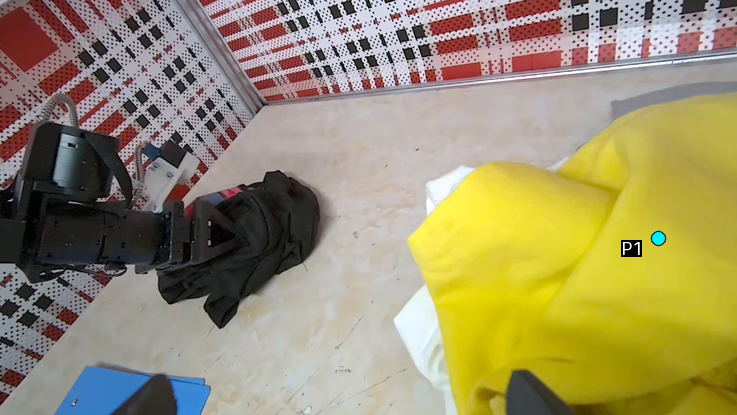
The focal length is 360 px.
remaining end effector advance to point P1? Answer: about 7 cm
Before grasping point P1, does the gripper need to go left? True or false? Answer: false
